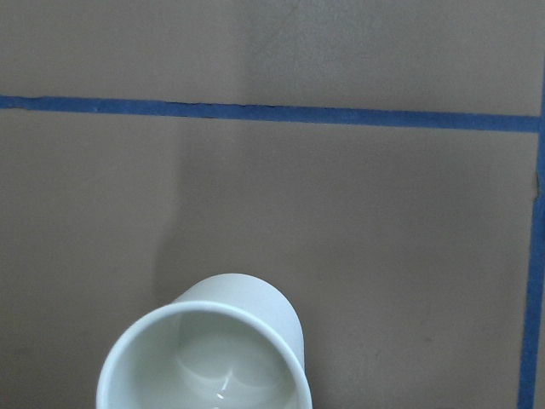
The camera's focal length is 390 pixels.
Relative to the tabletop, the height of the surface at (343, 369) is 0.0cm.
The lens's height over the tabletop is 25.5cm.
